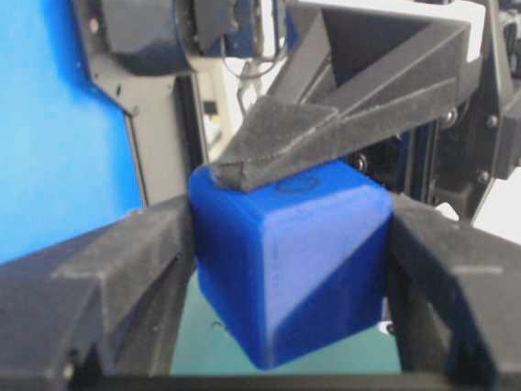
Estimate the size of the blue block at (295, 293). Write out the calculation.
Real size: about 4.0 cm
Edge pixels: (290, 177), (298, 357)
Size in pixels = sqrt((298 - 290)^2 + (357 - 177)^2) = 180 px
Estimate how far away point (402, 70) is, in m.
0.16
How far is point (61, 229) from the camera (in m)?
0.54
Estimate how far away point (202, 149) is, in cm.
79.0
